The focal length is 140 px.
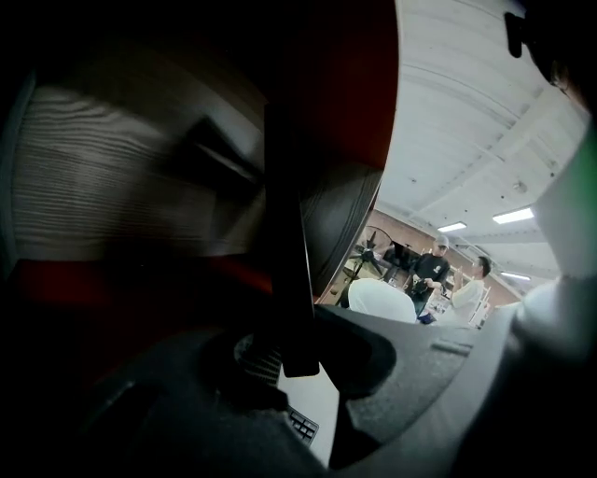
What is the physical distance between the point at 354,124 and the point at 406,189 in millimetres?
4030

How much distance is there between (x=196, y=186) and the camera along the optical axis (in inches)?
4.47

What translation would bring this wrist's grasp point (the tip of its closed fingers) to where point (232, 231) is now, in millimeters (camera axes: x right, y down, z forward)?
(-96, -60, 68)

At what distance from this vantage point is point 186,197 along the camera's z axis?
110 millimetres

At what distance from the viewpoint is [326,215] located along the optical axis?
0.641 ft

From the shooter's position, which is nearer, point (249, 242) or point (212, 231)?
point (212, 231)

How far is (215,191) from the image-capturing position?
0.133 m

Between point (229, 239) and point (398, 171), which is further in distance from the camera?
point (398, 171)

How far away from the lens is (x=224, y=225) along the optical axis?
0.532ft

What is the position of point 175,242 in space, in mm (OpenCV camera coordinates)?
(-125, 6, 117)

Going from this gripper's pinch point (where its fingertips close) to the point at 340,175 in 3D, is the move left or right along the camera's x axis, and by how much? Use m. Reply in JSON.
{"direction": "right", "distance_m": 0.051}

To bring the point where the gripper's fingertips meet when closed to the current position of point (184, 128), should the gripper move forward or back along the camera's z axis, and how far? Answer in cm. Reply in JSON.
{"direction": "back", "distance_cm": 3.2}

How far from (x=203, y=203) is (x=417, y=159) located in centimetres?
309.1

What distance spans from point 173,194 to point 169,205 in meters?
0.011

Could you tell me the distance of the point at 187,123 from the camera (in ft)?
0.253

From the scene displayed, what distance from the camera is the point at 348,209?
0.183 m

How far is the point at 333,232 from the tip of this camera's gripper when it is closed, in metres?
0.107

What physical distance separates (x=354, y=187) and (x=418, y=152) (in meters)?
2.786

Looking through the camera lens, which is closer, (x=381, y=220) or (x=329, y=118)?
(x=329, y=118)

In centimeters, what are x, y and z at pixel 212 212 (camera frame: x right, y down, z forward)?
(-9.6, -2.7, 14.1)

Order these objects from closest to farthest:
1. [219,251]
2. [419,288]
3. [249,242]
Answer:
[219,251] < [249,242] < [419,288]

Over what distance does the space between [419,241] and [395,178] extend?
2469 mm

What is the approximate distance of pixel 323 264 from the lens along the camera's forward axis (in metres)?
0.195

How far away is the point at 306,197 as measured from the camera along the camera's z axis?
8.20 inches

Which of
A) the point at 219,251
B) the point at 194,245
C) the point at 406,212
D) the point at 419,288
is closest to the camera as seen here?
the point at 194,245

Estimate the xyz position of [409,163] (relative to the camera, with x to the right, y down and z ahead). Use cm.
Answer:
(211.3, -139.9, 211.0)

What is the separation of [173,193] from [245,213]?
0.094m
